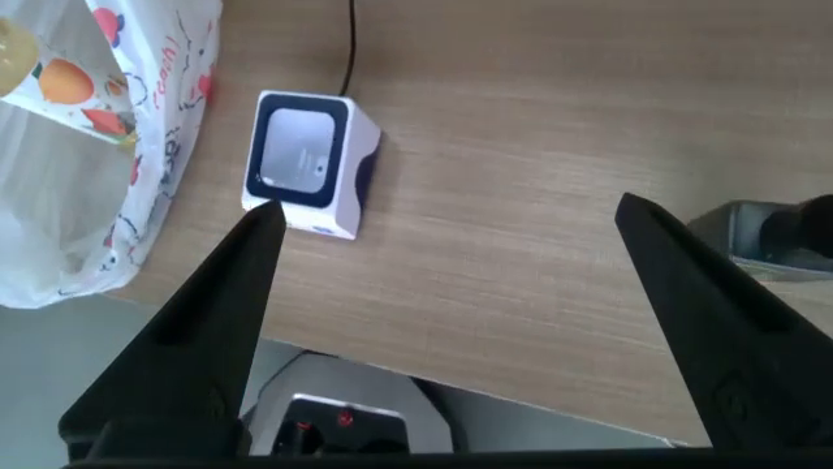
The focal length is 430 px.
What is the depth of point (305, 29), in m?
0.459
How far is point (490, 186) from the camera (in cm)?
37.4
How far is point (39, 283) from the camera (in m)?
0.417
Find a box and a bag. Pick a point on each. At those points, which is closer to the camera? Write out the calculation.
Box: at (314, 150), depth: about 35.3 cm
Bag: at (87, 193), depth: about 48.1 cm
Comparison: 35.3 < 48.1
Closer: box
